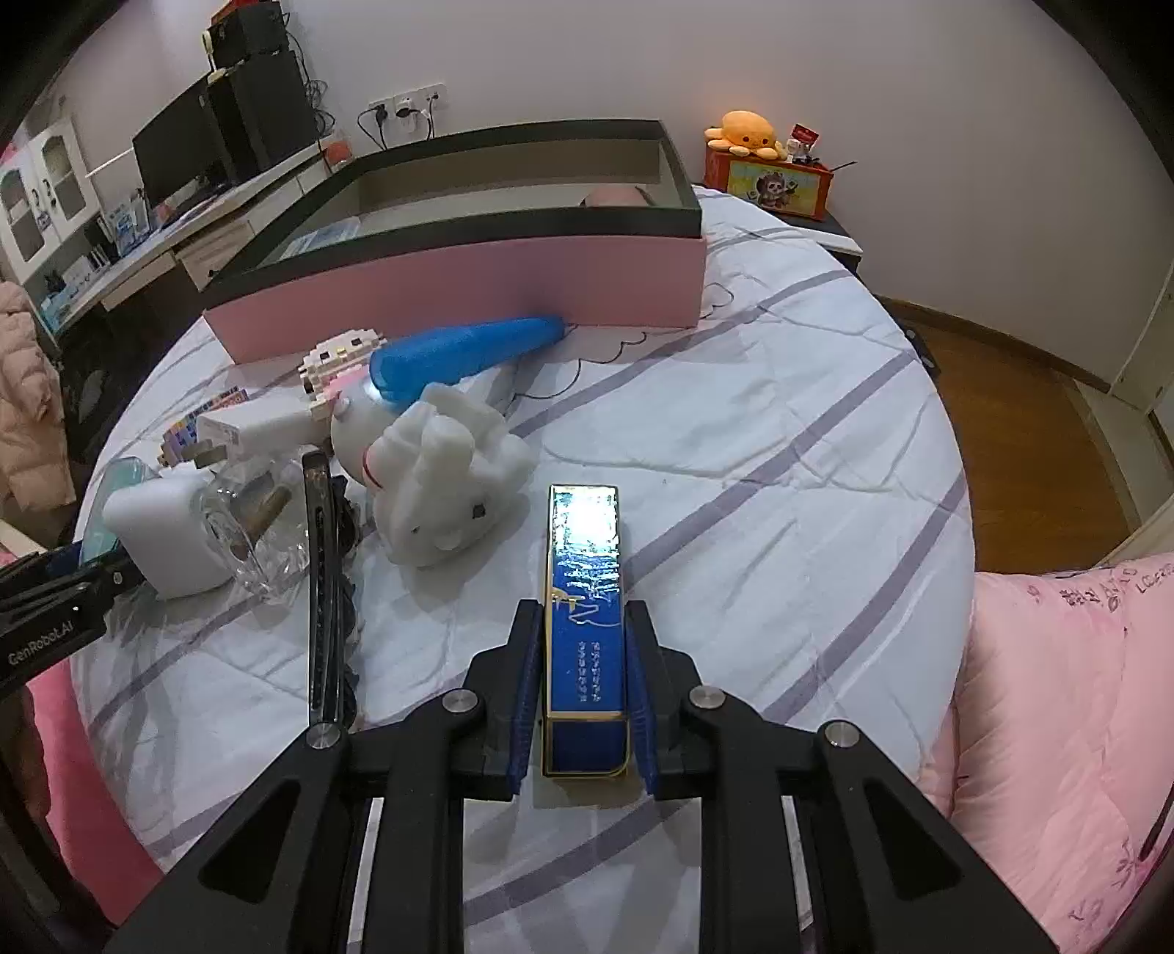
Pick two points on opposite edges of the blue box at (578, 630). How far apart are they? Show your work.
Physical span ≈ 1.8 cm
Endpoints: (546, 630), (623, 630)
Apparent span = 623 − 546 = 77 px
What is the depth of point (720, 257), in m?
0.23
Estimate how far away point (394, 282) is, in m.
0.18
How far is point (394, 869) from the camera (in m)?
0.04
